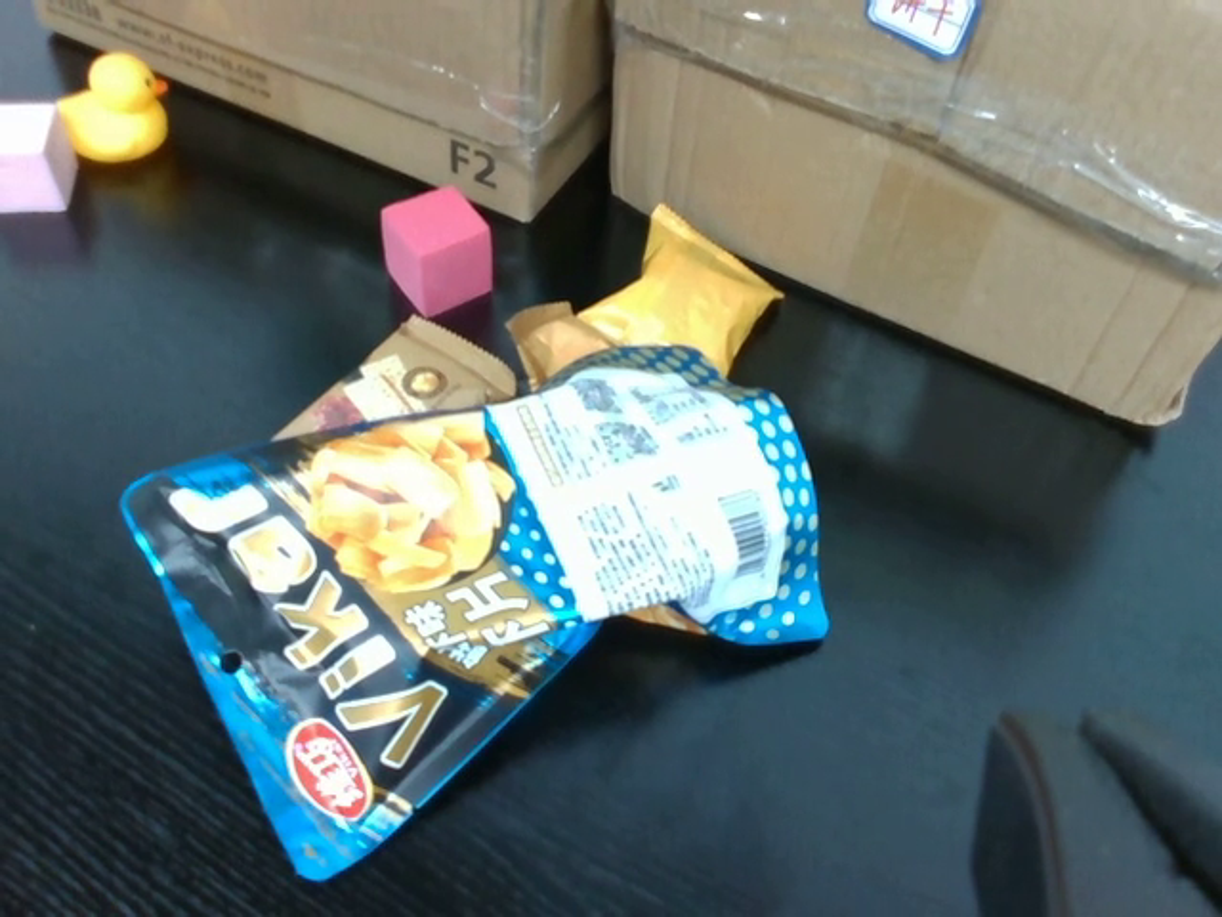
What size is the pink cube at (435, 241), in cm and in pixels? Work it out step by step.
True span ≈ 5.2 cm
Edges: (419, 195), (458, 305)
Span in pixels = √((458 − 419)² + (305 − 195)²) = 117 px
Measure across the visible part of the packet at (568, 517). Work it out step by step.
True span ≈ 23.0 cm
Edges: (208, 691), (786, 412)
Span in pixels = √((786 − 208)² + (691 − 412)²) = 642 px
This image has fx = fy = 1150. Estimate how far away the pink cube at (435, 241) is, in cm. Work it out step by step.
Depth = focal length × true span / span in pixels = 1150 × 5.2 / 117 = 51.1 cm
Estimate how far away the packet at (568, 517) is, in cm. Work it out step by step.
Depth = focal length × true span / span in pixels = 1150 × 23.0 / 642 = 41.2 cm
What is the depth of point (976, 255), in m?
0.494
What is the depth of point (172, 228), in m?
0.555
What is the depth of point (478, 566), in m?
0.395
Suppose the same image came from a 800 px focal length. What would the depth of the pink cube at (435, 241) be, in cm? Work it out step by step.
Depth = focal length × true span / span in pixels = 800 × 5.2 / 117 = 35.6 cm
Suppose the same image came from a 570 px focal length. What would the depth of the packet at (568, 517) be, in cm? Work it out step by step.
Depth = focal length × true span / span in pixels = 570 × 23.0 / 642 = 20.4 cm
